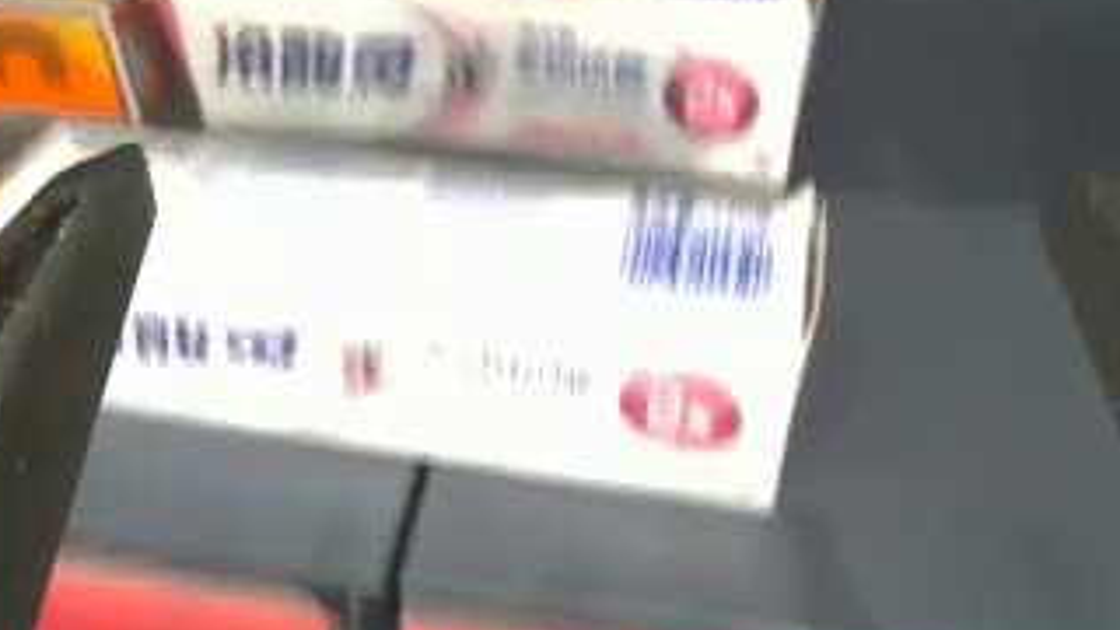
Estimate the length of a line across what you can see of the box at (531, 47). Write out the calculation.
Actual size ≈ 19.8 cm
Edge pixels: (167, 32), (807, 60)
Size in the image = √((807 - 167)² + (60 - 32)²) = 641 px
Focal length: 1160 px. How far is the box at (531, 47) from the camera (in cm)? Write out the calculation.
Distance from the camera = focal length × actual size / size in the image = 1160 × 19.8 / 641 = 35.8 cm
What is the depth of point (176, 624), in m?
0.274
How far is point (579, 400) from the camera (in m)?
0.263
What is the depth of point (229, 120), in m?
0.377
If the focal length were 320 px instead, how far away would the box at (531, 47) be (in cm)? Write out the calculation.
Distance from the camera = focal length × actual size / size in the image = 320 × 19.8 / 641 = 9.9 cm
